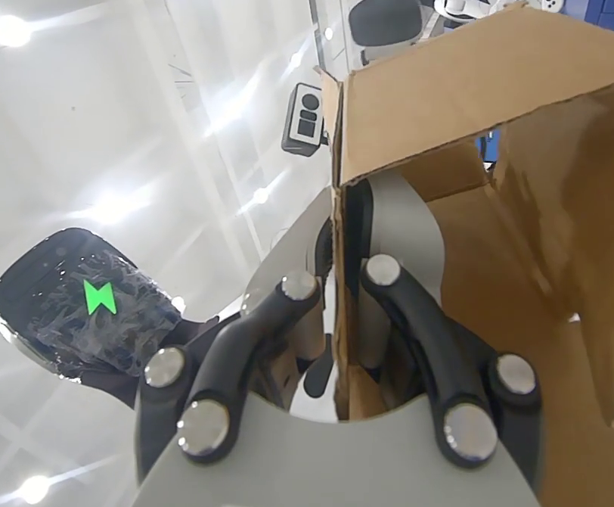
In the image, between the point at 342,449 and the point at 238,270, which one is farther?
the point at 238,270

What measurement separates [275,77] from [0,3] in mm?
3000

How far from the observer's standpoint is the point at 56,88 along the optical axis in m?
2.885

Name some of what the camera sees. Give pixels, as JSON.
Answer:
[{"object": "carton", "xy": [516, 103]}]

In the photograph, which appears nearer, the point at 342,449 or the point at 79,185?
the point at 342,449

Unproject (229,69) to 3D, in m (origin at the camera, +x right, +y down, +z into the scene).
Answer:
(-0.898, -2.182, 4.042)

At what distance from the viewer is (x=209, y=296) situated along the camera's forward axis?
4459 millimetres

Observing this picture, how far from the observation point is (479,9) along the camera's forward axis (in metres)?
1.692

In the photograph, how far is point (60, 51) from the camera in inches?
111.21

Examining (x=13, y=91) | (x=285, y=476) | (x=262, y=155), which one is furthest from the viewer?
(x=262, y=155)

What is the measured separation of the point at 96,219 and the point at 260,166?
2050mm

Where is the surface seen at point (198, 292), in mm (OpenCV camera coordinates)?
(-1188, 424, 4336)

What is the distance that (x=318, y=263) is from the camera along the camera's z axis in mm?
99

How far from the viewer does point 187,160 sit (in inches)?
154.77

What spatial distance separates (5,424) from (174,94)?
326.6 cm

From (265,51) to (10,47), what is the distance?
9.149 ft

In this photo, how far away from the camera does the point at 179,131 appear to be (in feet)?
12.423

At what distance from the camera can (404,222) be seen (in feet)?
0.318
